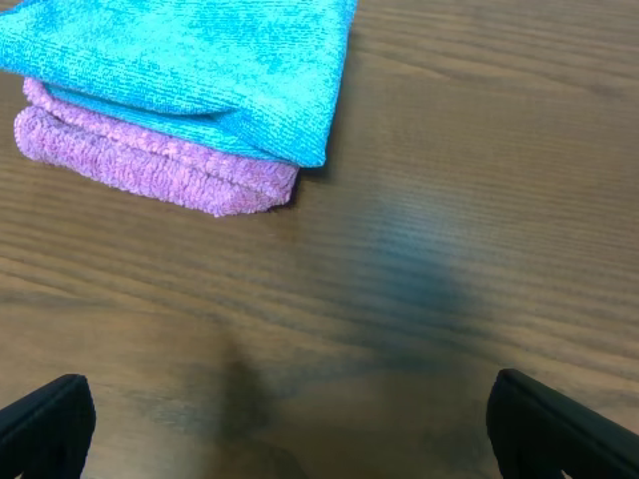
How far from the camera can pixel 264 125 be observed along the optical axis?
18.0 centimetres

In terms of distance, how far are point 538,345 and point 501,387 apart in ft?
0.40

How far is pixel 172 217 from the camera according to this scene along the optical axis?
0.21 meters

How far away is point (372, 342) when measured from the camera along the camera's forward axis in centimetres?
18.9

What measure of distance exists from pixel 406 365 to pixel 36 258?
180 millimetres

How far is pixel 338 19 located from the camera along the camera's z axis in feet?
0.72

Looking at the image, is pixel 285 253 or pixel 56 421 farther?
pixel 285 253

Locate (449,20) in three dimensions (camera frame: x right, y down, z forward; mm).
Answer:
(90, -153, 309)

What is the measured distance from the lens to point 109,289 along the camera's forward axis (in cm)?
19.4

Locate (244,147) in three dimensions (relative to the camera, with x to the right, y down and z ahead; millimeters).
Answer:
(-34, -42, 195)

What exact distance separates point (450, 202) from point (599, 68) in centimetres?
15.5

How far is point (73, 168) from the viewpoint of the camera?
21.1cm

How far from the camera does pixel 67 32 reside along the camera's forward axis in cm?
17.4

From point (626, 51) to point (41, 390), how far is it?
370mm

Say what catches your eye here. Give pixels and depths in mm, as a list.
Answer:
- pink cloth [148,168]: 207 mm

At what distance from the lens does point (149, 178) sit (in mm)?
207

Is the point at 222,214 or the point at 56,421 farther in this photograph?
the point at 222,214

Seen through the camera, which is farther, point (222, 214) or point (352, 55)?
point (352, 55)
